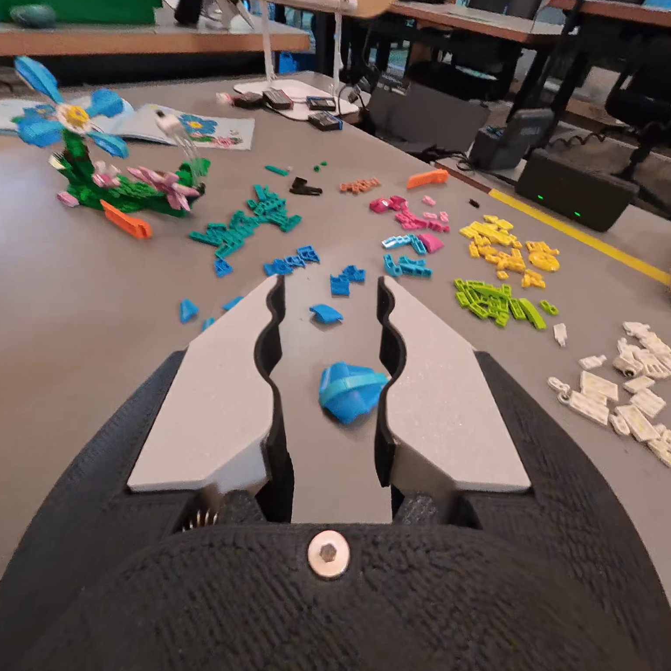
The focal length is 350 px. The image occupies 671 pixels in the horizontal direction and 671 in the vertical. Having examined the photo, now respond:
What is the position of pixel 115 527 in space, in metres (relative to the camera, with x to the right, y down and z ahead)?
(-0.036, 0.031, 0.059)

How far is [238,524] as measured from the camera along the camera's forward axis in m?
0.059

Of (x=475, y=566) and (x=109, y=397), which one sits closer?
(x=475, y=566)

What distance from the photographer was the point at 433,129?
60.7 cm

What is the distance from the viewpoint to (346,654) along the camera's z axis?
0.044 metres

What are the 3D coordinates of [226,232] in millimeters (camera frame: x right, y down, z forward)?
(-111, -106, 349)

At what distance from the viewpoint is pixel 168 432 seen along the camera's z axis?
74 mm

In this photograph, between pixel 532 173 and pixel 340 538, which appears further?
pixel 532 173

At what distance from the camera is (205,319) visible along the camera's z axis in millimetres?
276

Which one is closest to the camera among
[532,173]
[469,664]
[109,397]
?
[469,664]

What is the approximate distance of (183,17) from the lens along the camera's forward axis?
69.0 centimetres

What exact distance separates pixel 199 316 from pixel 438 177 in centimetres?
38.0

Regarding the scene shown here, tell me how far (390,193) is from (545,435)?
1.421ft

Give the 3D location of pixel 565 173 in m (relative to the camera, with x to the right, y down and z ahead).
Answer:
(0.289, -0.206, 0.431)

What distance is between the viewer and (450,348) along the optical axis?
3.77 inches

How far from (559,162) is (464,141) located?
0.193 metres

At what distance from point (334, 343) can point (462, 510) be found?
0.693 ft

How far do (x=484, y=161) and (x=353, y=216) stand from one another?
272 mm

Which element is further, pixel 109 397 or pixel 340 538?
pixel 109 397

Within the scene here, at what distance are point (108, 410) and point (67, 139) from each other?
0.969 ft

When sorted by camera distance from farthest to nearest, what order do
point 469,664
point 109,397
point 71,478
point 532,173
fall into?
point 532,173
point 109,397
point 71,478
point 469,664

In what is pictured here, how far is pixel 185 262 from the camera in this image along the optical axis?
1.041ft

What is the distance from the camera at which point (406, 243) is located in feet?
1.221
